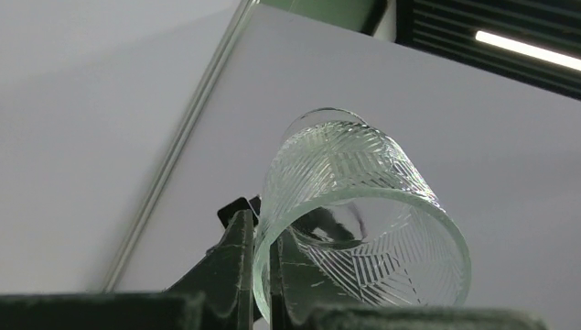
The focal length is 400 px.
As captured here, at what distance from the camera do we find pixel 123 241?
3.416 ft

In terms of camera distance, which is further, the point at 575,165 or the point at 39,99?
the point at 575,165

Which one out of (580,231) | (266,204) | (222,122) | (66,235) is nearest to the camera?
(266,204)

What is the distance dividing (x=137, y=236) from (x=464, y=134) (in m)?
0.85

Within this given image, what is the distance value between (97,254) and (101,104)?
0.41 m

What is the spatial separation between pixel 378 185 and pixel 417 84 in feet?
2.74

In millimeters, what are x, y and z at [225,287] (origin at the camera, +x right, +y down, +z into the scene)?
(-13, 25, 79)

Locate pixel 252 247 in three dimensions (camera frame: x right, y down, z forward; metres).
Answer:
(-0.010, 0.022, 0.106)

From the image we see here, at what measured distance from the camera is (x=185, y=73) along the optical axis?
38.49 inches

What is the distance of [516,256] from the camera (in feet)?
2.59

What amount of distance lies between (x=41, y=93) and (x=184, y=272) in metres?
0.55

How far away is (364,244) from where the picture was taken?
16.6 centimetres

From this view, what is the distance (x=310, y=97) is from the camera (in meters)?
0.97

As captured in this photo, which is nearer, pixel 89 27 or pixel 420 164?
pixel 89 27

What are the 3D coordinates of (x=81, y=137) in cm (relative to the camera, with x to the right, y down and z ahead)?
(-42.6, -5.7, 77.5)

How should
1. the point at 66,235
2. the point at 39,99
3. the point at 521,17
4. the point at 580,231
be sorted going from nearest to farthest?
the point at 39,99 < the point at 580,231 < the point at 66,235 < the point at 521,17

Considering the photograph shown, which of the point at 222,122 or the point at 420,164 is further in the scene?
the point at 222,122

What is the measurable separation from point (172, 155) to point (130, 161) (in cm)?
13.4

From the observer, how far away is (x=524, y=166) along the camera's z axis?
0.81 meters

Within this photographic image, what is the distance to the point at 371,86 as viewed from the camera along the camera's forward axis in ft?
3.04

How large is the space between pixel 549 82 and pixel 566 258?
2368 mm

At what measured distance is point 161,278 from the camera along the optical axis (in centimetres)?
101.8

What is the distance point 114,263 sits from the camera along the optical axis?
1.04 meters
